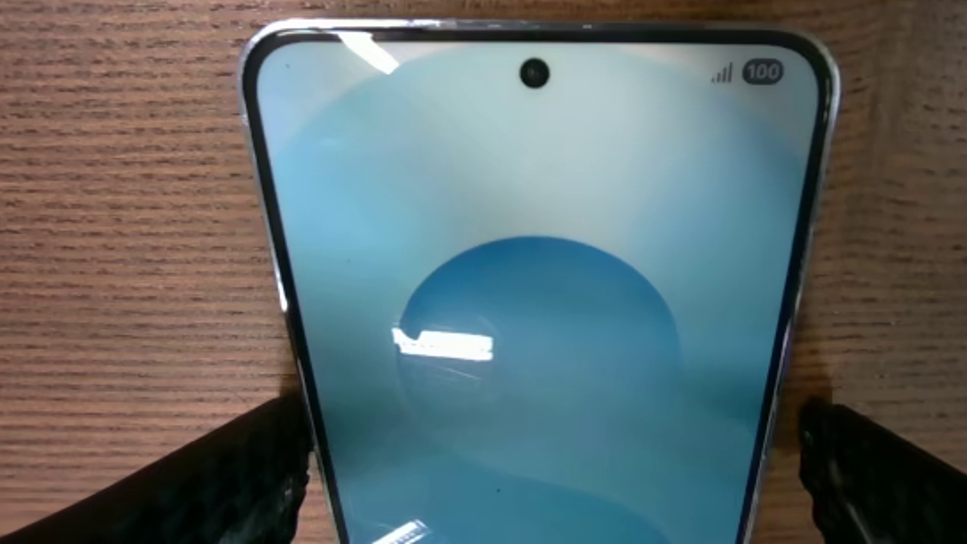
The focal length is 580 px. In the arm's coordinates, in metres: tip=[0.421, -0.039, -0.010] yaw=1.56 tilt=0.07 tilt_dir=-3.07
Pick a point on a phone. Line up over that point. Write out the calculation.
Phone: at (541, 179)
Going straight down, the gripper lands at: (558, 429)
Gap right in the image ≈ -0.002 m
Gap up in the image ≈ 0.043 m
Image right, in the arm's axes = (cos(yaw), sin(yaw)) = (cos(1.56), sin(1.56)) = (0.011, 1.000)
Image up, in the arm's axes = (-sin(yaw), cos(yaw)) = (-1.000, 0.011)
Move = gap right × image right + gap up × image up = -0.002 × (0.011, 1.000) + 0.043 × (-1.000, 0.011) = (-0.043, -0.002) m
New position = tip + move = (0.421, -0.039) + (-0.043, -0.002) = (0.378, -0.041) m
Length of the move = √((-0.043)² + (-0.002)²) = 0.043 m
Lined up already (within 0.02 m)? 0.043 ≥ 0.02, so no
